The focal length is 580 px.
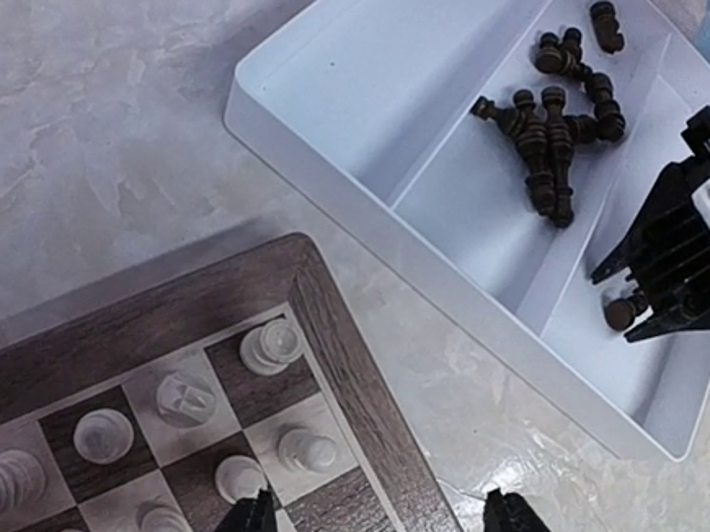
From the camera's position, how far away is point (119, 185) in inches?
8.47

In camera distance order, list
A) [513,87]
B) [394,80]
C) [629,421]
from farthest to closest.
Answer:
1. [513,87]
2. [394,80]
3. [629,421]

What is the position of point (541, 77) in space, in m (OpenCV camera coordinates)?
(0.107, -0.108, 0.309)

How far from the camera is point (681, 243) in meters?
0.166

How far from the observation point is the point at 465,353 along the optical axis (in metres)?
0.248

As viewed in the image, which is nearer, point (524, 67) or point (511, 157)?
point (511, 157)

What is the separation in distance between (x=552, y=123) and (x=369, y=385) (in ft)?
0.570

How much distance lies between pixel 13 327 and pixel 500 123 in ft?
0.792

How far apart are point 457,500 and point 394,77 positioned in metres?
0.198

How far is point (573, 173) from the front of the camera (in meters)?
0.290

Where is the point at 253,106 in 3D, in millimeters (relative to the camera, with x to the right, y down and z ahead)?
(-39, -60, 210)

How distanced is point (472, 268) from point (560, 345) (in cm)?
5.9

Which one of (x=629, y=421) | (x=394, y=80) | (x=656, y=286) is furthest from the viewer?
(x=394, y=80)

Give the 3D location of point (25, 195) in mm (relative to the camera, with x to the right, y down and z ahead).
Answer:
(-130, -26, 200)

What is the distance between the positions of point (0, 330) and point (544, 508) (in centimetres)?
24.1

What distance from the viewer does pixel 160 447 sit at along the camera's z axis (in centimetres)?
17.3

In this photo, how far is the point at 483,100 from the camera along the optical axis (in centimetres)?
28.0

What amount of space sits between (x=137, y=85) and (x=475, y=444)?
0.212m

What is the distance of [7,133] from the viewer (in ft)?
0.666

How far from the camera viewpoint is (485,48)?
0.301 m

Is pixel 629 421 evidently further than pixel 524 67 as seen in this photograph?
No

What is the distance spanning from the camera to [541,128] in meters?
0.276

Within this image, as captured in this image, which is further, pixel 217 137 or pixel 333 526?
pixel 217 137
